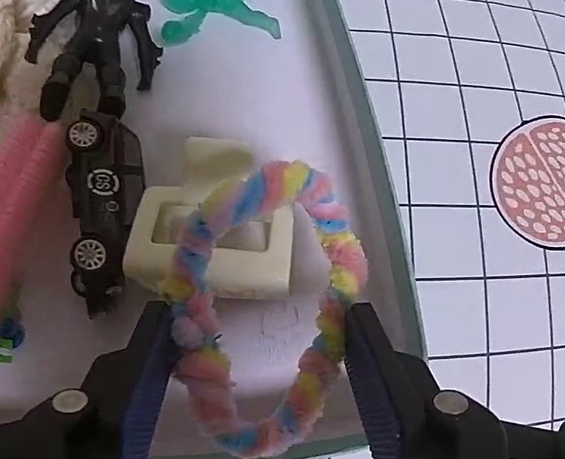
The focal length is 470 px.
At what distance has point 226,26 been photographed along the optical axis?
20.5 centimetres

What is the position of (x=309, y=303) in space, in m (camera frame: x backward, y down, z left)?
(-0.166, 0.026, -0.010)

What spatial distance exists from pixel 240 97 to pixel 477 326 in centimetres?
13.3

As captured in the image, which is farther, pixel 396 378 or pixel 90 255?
pixel 90 255

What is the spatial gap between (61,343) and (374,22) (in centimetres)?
20.0

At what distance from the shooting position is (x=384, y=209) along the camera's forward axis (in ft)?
0.517

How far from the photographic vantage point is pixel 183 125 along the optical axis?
0.190 metres

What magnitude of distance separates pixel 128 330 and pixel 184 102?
0.320 feet

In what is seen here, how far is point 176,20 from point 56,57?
2.64 inches

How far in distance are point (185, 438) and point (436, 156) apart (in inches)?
5.77

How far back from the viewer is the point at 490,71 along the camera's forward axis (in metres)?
0.202

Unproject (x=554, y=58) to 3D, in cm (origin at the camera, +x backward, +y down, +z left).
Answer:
(-20.5, -8.4, -14.4)

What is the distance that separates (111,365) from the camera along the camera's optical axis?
0.090 meters

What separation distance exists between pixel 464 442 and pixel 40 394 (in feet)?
0.496

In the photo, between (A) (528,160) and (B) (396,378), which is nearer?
(B) (396,378)

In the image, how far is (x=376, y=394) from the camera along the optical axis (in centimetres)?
9.5

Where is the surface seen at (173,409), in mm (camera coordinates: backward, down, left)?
(-156, 65, 37)

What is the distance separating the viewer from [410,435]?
7.8cm

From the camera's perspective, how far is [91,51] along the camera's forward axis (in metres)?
0.170

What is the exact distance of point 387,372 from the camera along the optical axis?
0.308ft

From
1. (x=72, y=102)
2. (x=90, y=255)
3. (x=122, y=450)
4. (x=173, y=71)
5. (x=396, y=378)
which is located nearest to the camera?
(x=122, y=450)

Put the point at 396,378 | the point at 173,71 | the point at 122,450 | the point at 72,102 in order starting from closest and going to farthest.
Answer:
the point at 122,450 < the point at 396,378 < the point at 72,102 < the point at 173,71
